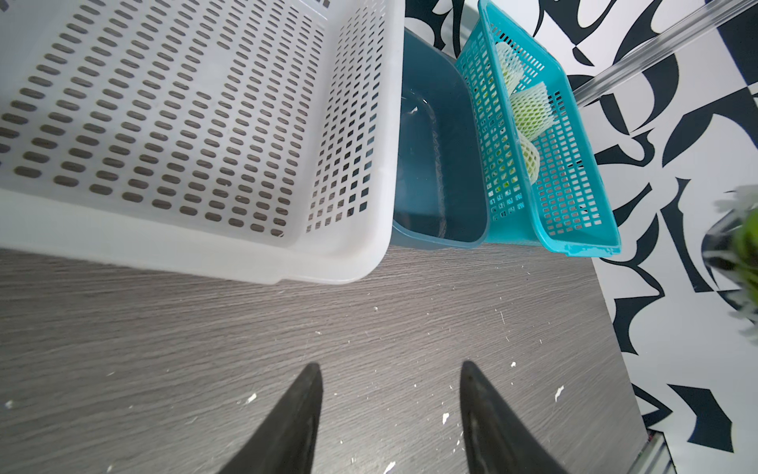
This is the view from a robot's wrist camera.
The depth of the white basket at pixel (205, 246) is 113 millimetres.
Measured in the wrist cam image, the white basket at pixel (205, 246)'s vertical distance from the end effector's aim line is 30 millimetres up.
With respect to the fingers, the white basket at pixel (205, 246) is located on the left.
